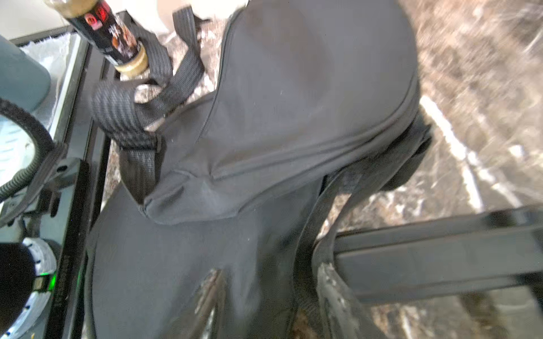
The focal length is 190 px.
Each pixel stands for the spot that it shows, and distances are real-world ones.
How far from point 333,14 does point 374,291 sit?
0.738 ft

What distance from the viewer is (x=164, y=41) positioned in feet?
0.780

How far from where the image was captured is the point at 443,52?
18.5cm

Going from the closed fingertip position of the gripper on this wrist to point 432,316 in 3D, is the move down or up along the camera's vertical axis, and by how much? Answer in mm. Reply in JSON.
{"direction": "down", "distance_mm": 37}

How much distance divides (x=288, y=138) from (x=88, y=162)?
0.200 meters

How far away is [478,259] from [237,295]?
13.4cm

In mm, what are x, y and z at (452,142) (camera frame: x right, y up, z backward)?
(149, 19, -154)

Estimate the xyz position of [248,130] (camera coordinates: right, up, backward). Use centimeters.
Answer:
(-1.8, 2.8, -15.0)

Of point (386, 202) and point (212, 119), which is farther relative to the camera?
point (212, 119)

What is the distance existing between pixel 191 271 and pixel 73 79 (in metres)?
0.264

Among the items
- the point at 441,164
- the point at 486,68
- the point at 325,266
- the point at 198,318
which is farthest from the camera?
the point at 486,68

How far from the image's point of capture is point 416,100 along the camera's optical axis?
140 mm

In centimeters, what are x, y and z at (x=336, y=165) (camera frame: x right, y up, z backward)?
(4.4, 0.2, -12.9)

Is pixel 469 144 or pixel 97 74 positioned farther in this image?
pixel 97 74

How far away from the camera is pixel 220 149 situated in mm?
149

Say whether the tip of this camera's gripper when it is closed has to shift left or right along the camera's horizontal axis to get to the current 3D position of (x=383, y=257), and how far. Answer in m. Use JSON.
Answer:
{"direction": "right", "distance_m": 0.058}

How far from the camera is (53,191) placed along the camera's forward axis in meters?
0.169

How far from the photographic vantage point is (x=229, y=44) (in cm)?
17.2

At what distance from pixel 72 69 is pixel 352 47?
0.323 m

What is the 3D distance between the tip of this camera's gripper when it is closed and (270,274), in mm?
36

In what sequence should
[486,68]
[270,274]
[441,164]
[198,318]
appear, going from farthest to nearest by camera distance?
1. [486,68]
2. [441,164]
3. [270,274]
4. [198,318]

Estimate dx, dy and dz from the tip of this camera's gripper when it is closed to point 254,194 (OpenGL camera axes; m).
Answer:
(-0.011, 0.034, -0.032)

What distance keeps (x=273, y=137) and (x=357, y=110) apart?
64 mm

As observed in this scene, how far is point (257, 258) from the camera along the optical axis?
0.131 meters

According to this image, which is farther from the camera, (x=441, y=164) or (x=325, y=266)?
(x=441, y=164)

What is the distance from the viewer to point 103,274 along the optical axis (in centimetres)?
12.9

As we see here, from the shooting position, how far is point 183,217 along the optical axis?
0.134m
